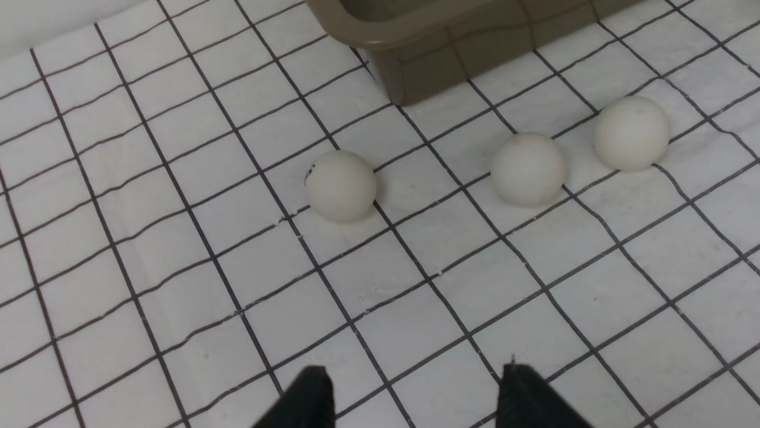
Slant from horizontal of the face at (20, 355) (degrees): 0
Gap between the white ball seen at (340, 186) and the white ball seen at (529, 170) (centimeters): 6.3
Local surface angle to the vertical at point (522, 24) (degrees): 14
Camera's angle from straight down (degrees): 32
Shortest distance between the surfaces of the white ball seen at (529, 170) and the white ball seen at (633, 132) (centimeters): 2.6
